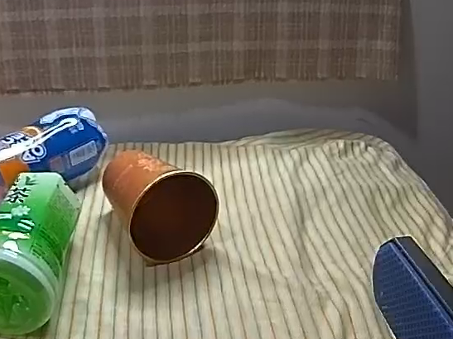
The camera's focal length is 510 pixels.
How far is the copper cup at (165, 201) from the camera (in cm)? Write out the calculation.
True size ~ 8.7 cm
Edges: (138, 151), (193, 252)
Apparent size = sqrt((193 - 138)**2 + (252 - 151)**2) = 115 px
Depth = focal length * true size / apparent size = 510 * 8.7 / 115 = 38.6 cm
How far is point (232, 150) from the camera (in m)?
0.507
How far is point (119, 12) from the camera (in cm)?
49.8
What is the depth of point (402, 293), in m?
0.091
